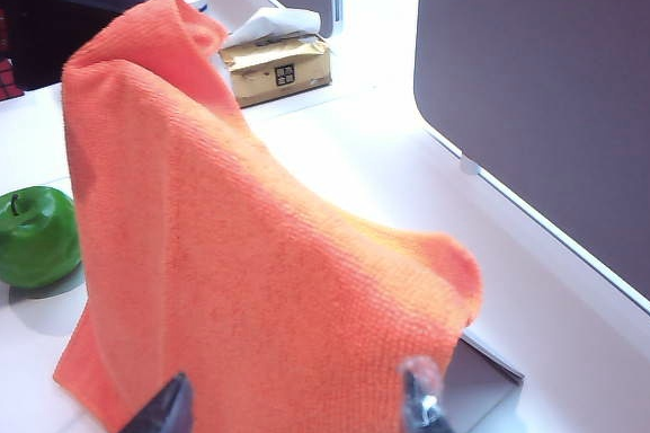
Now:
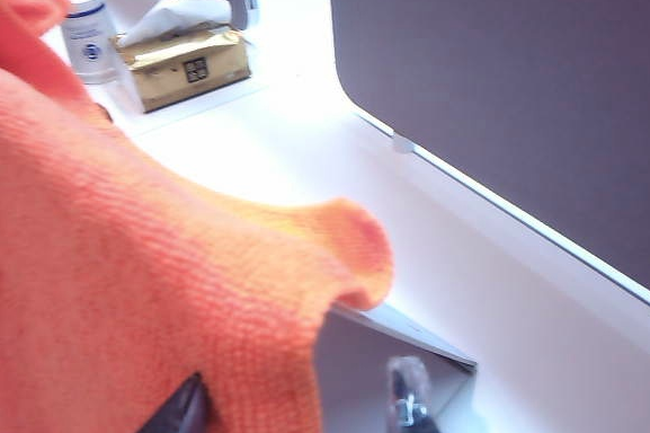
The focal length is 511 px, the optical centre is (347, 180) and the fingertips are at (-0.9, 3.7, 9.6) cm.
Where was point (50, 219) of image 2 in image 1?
[251, 228]
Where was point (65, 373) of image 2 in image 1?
[237, 336]
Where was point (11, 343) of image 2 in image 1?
[185, 307]
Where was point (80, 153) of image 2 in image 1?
[283, 189]
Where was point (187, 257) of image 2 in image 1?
[370, 276]
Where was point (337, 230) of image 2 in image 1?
[438, 258]
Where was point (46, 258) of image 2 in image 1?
[240, 254]
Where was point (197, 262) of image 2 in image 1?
[377, 280]
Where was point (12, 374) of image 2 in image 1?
[181, 330]
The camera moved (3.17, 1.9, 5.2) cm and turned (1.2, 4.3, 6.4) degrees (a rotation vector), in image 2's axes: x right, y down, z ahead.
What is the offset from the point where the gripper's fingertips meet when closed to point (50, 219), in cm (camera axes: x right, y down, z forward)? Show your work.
In image 1: (251, 228)
Lens distortion: small
Corrected for the turn = (251, 228) rotated by (-1.2, -4.3, -6.4) degrees = (217, 252)
Parallax in x = 217 − 50 = 167 px
Pixels from centre = 217 − 347 = -130 px
Depth = (focal length × move right − pixels from centre × move ahead) ÷ parallax = (511 × 3.17 − (-130) × 5.2) ÷ 167 = (1619.87 − (-676)) ÷ 167 = 2295.87 ÷ 167 = 13.7 cm
Right of the camera = (x − centre x) × depth ÷ focal length = (50 − 347) × 13.7 ÷ 511 = -8.0 cm
Down from the camera = (y − centre y) × depth ÷ focal length = (219 − 180) × 13.7 ÷ 511 = 1.0 cm
Offset = (right, down, depth) − fingertips = (-8.0, 1.0, 13.7) − (-0.9, 3.7, 9.6) = (-7.1, -2.7, 4.1) cm
Between the fingers? no
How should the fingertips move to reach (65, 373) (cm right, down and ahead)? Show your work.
In image 1: (237, 336)
Lens distortion: small
Corrected for the turn = (237, 336) rotated by (-1.2, -4.3, -6.4) degrees = (215, 364)
Parallax in x = 215 − 65 = 150 px
Pixels from centre = 215 − 347 = -132 px
Depth = (focal length × move right − pixels from centre × move ahead) ÷ parallax = (511 × 3.17 − (-132) × 5.2) ÷ 150 = (1619.87 − (-686.4)) ÷ 150 = 2306.27 ÷ 150 = 15.4 cm
Right of the camera = (x − centre x) × depth ÷ focal length = (65 − 347) × 15.4 ÷ 511 = -8.5 cm
Down from the camera = (y − centre y) × depth ÷ focal length = (373 − 180) × 15.4 ÷ 511 = 5.8 cm
Offset = (right, down, depth) − fingertips = (-8.5, 5.8, 15.4) − (-0.9, 3.7, 9.6) = (-7.6, 2.1, 5.8) cm
Between the fingers? no
